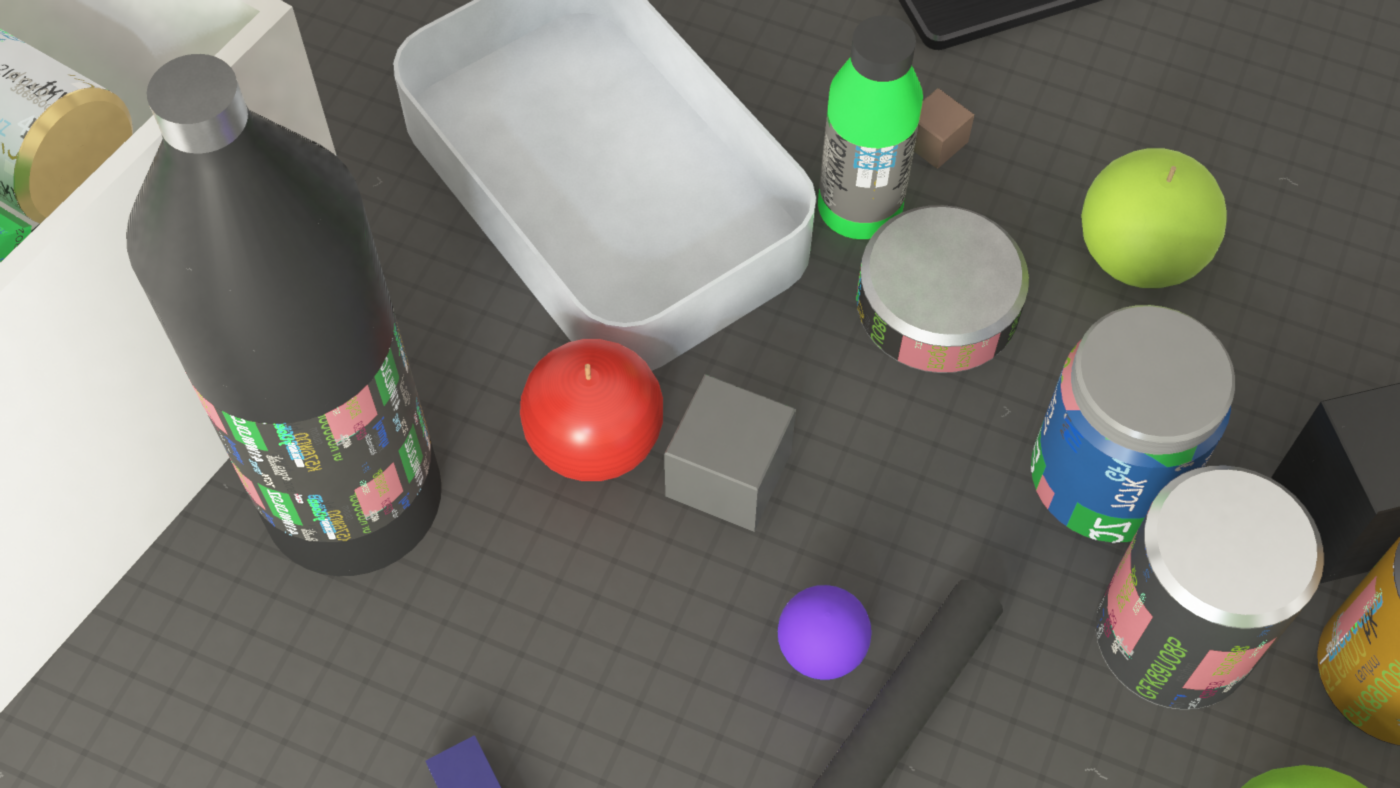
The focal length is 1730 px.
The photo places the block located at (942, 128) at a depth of 36.6 inches.
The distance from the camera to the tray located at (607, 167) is 37.2 inches.
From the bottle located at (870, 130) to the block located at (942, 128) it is 3.9 inches.
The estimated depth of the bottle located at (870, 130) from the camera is 33.3 inches.
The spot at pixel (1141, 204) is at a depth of 33.9 inches.
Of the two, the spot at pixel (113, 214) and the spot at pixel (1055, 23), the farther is the spot at pixel (1055, 23).
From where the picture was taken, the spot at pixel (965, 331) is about 33.8 inches away.
